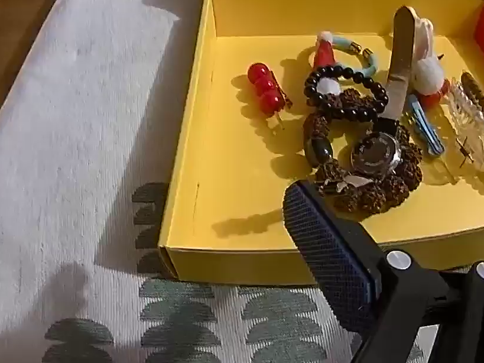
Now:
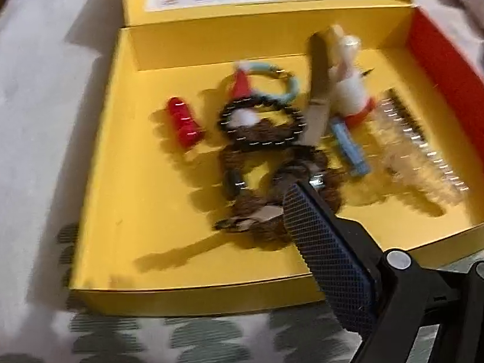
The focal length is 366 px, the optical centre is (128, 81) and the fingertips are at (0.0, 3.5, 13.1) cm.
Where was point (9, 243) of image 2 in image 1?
[79, 201]
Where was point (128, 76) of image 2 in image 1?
[211, 40]
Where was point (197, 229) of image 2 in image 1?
[279, 195]
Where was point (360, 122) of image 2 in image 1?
[435, 103]
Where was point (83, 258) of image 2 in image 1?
[170, 215]
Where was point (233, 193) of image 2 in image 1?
[318, 160]
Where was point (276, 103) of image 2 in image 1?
[358, 75]
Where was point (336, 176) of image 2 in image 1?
[415, 152]
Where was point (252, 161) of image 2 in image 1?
[333, 132]
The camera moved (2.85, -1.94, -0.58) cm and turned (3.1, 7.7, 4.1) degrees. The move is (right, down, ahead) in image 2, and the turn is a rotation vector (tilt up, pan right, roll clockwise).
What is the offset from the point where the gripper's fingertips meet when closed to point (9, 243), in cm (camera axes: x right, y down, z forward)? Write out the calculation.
Match in image 1: (79, 201)
Lens distortion: too large to triangulate
Estimated depth: about 24.6 cm
Right of the camera: about -9.0 cm
Down from the camera: about 12.2 cm
From the fingertips = (right, down, depth) - fingertips = (-9.0, 12.2, 24.6) - (0.0, 3.5, 13.1) = (-9.0, 8.7, 11.5) cm
Between the fingers? no
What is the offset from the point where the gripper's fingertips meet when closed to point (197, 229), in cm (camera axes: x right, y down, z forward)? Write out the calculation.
Match in image 1: (279, 195)
Lens distortion: too large to triangulate
Estimated depth: about 23.4 cm
Right of the camera: about 4.7 cm
Down from the camera: about 10.1 cm
From the fingertips = (right, down, depth) - fingertips = (4.7, 10.1, 23.4) - (0.0, 3.5, 13.1) = (4.7, 6.6, 10.3) cm
Between the fingers? no
